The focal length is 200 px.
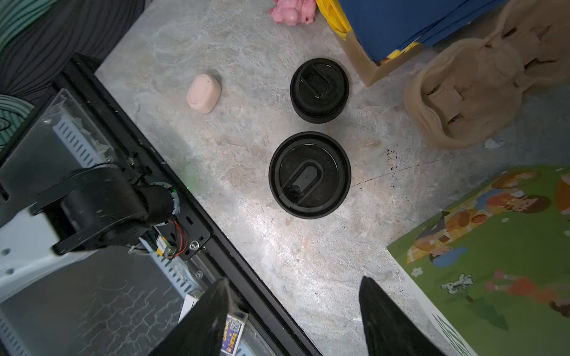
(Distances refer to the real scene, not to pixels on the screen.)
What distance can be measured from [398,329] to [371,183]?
0.870 feet

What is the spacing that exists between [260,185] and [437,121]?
257 mm

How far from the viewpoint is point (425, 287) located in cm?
20.7

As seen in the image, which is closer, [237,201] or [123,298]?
[237,201]

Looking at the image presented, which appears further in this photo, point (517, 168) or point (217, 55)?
point (217, 55)

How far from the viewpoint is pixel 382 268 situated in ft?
1.027

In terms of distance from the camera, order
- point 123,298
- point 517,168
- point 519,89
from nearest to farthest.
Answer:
point 519,89 < point 517,168 < point 123,298

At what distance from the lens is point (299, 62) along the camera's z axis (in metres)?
0.325

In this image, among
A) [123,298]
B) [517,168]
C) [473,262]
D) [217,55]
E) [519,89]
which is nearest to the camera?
[473,262]

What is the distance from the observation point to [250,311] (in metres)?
0.341

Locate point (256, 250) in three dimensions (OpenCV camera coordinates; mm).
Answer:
(-63, 119, 339)

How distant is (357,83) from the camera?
0.313 metres

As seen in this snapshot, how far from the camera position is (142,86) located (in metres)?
0.361

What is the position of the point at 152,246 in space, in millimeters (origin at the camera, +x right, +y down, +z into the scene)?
(-252, 119, 357)

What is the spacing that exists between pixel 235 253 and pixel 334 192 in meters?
0.226

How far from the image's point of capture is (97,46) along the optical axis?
39.2 centimetres

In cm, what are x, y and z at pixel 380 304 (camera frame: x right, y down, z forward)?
(3.3, 4.6, 7.6)

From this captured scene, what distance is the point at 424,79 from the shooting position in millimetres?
240

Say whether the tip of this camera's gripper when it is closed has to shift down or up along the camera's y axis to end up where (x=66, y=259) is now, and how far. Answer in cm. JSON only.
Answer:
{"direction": "down", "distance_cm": 2.9}

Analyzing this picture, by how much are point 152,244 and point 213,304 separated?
0.367m

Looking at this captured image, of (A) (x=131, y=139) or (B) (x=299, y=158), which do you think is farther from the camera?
(A) (x=131, y=139)

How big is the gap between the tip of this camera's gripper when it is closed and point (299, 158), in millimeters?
130

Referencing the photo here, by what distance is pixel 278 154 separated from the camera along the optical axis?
0.706 feet

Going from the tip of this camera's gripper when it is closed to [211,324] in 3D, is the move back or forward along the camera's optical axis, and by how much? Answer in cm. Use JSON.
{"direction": "back", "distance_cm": 2.1}

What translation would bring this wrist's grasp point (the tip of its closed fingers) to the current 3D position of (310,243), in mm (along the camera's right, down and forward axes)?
(30, 54, 233)

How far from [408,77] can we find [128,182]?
412 millimetres

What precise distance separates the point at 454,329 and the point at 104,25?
652 mm
